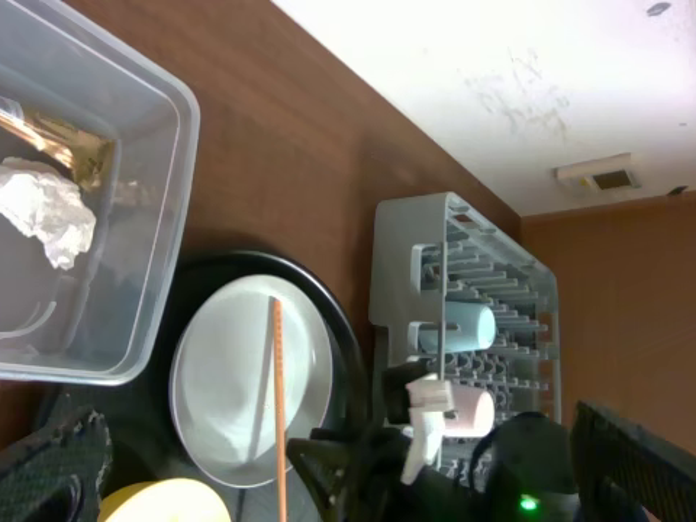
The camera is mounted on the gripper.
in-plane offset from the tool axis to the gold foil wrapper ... left by 6.9 inches, up by 0.0 inches
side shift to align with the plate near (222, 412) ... left by 4.1 inches
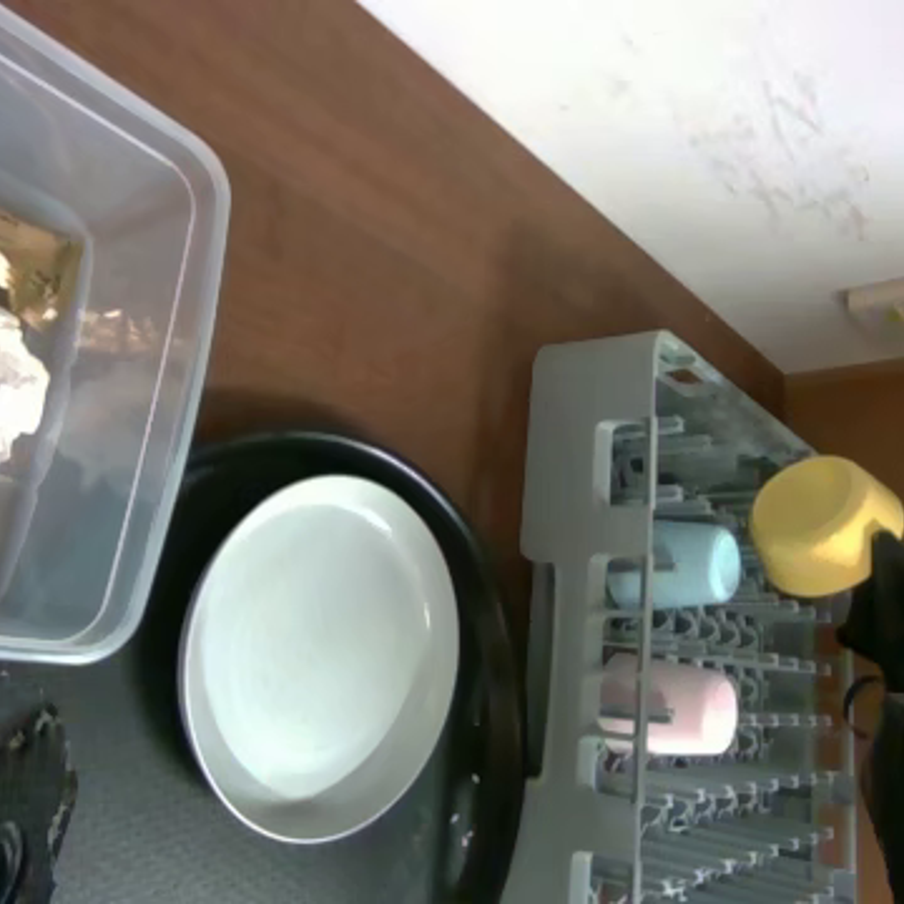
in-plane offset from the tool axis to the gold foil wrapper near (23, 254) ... left by 6.9 inches, up by 0.1 inches
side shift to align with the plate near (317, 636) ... left by 3.3 inches
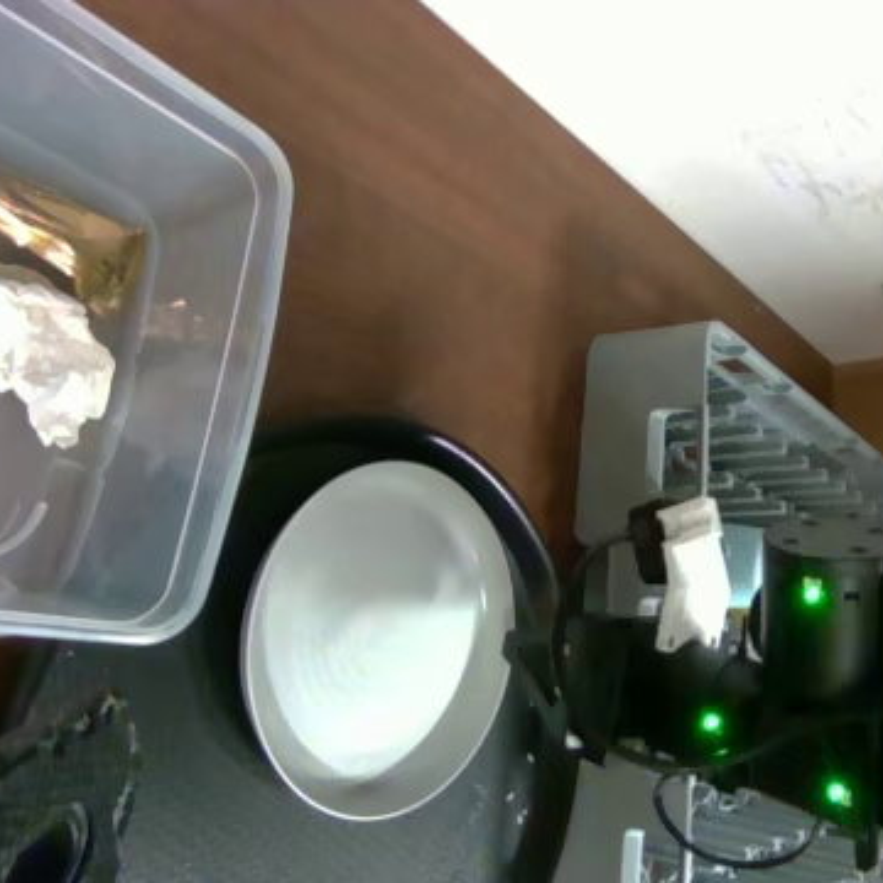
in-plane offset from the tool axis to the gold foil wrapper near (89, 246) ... left by 6.8 inches, up by 0.2 inches
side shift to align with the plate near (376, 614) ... left by 3.3 inches
